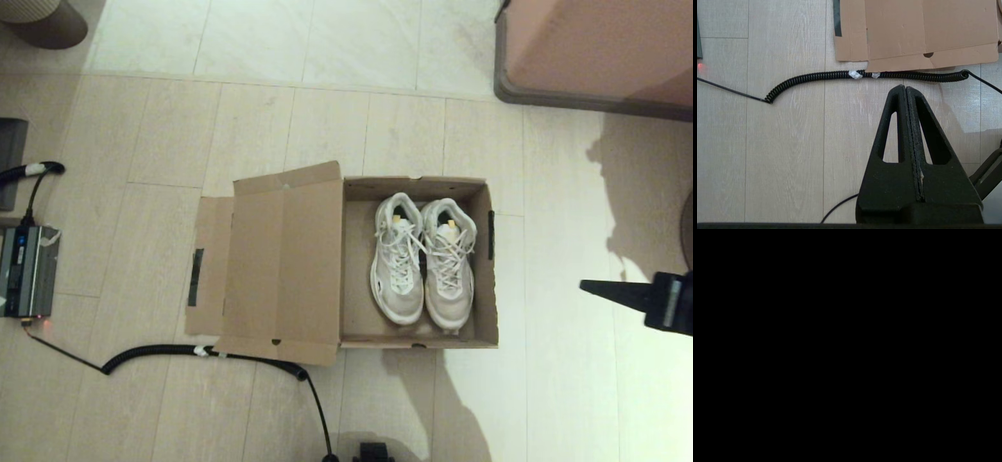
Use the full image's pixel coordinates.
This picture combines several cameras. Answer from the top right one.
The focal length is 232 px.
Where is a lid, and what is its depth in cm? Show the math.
Location: (927, 15)
Edge pixels: (833, 22), (997, 22)
Size in pixels = 997 - 833 = 164 px
Physical size ≈ 39.6 cm
Depth = focal length × physical size / size in pixels = 232 × 39.6 / 164 = 56.0 cm
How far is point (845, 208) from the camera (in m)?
0.61
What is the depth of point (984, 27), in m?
0.50
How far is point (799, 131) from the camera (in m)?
0.61
